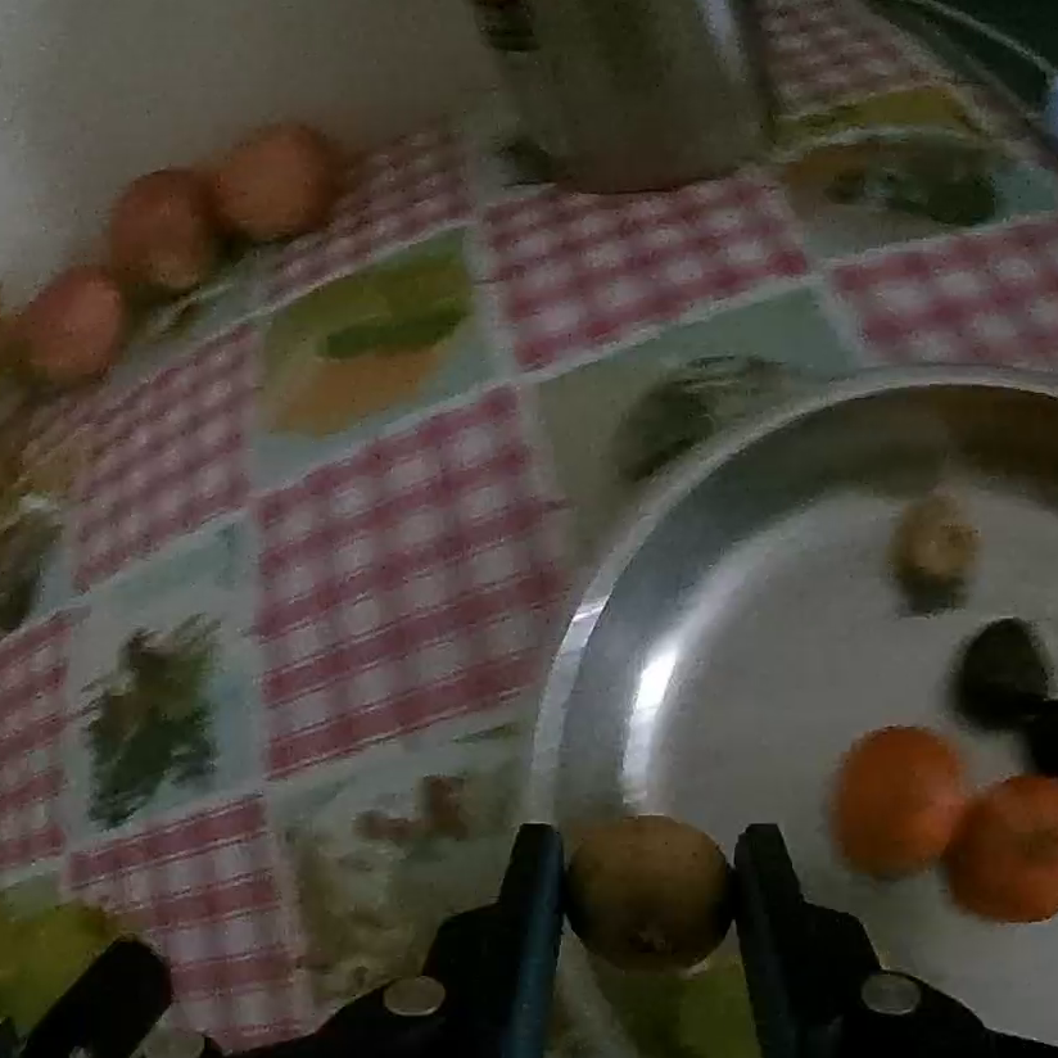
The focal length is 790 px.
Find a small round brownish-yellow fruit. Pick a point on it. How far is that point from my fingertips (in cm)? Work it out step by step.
Where the fingertips would meet: pixel (646, 861), depth ≈ 12.9 cm
Small round brownish-yellow fruit: pixel (646, 885), depth ≈ 11.1 cm
Ahead = object depth − fingertip depth = 11.1 − 12.9 = -1.8 cm
Right of the fingertips ≈ 0.0 cm
Down from the fingertips ≈ -0.1 cm
Straight-line distance = √(ahead² + right² + down²) = √((-1.8)² + 0.0² + (-0.1)²) = 1.8 cm
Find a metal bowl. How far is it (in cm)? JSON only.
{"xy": [740, 629], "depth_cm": 22.8}
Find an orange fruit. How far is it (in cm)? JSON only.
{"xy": [896, 804], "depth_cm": 17.3}
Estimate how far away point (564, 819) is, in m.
0.20
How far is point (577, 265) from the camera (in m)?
0.30
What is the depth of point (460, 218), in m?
0.33
